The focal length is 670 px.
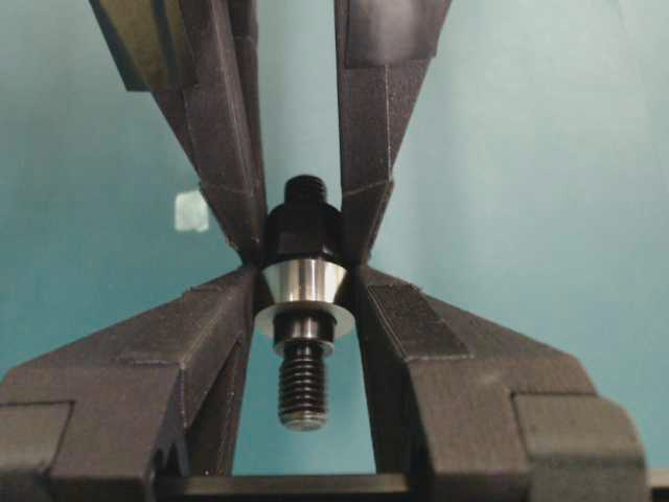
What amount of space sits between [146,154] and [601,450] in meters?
0.202

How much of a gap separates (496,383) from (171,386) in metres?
0.038

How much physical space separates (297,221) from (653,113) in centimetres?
19.8

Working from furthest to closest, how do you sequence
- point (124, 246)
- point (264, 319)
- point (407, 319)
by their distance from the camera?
point (124, 246) > point (264, 319) > point (407, 319)

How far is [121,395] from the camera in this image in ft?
0.249

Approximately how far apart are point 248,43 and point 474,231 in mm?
137

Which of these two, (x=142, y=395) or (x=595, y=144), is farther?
(x=595, y=144)

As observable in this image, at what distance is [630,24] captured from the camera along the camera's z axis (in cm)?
27.7

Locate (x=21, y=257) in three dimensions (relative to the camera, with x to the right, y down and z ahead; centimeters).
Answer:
(-10.2, 0.4, 22.6)

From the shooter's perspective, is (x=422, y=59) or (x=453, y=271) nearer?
(x=422, y=59)

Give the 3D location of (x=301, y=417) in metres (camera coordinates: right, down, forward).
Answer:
(-0.004, 0.034, 0.133)

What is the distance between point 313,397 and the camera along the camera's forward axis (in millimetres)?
136

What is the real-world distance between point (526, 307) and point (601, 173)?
6.3 cm

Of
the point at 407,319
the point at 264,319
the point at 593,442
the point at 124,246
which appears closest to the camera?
the point at 593,442

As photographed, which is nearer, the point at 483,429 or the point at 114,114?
the point at 483,429

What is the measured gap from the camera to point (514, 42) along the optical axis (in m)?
0.270

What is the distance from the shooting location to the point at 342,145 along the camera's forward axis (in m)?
0.113

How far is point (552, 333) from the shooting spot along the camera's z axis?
0.770ft

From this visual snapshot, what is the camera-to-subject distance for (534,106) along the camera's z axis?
0.261m

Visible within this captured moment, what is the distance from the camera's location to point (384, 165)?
0.115 m

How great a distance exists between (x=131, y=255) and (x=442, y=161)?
0.388 feet

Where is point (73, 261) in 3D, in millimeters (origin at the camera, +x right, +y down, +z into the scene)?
(-84, 5, 226)

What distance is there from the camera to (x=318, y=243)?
0.469 feet
